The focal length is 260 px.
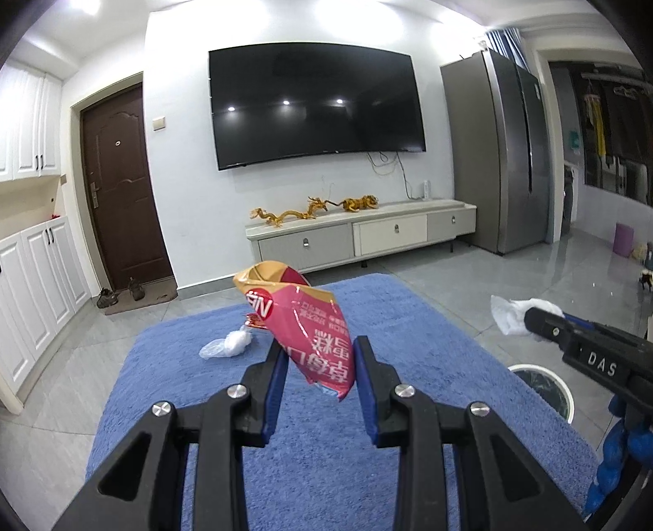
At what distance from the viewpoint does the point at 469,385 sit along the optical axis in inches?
9.83

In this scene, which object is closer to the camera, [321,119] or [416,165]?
[321,119]

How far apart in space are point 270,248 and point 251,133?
726mm

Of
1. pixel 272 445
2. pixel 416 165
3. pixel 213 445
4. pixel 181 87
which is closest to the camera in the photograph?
pixel 213 445

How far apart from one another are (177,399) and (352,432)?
0.235 metres

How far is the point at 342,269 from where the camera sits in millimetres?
1804

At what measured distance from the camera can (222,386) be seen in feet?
0.974

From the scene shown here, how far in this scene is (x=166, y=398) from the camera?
0.269m

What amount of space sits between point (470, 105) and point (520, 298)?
1.545 meters

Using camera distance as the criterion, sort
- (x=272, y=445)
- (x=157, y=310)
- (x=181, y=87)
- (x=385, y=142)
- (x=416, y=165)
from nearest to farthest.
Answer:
(x=272, y=445) → (x=181, y=87) → (x=157, y=310) → (x=385, y=142) → (x=416, y=165)

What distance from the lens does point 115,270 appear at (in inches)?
72.16

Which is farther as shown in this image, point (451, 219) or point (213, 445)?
point (451, 219)

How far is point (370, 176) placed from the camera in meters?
1.779

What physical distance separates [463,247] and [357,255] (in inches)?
41.41

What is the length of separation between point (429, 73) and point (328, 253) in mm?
1853

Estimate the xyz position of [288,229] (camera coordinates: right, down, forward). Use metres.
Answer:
(-0.216, -0.206, 1.422)

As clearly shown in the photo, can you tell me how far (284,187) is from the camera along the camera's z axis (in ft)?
5.271

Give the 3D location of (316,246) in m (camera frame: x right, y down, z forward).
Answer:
(-0.060, -0.110, 1.514)

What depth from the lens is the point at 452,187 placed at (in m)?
2.055

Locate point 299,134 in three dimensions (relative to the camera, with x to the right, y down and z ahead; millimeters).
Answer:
(-168, -833, 1464)

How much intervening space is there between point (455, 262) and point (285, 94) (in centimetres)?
165.0

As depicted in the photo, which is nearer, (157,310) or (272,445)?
(272,445)

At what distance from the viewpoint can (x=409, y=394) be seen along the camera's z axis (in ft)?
0.244
